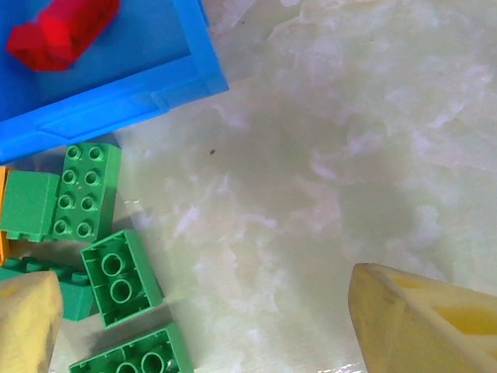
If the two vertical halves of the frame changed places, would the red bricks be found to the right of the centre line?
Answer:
Yes.
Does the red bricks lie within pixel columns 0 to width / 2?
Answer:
Yes.
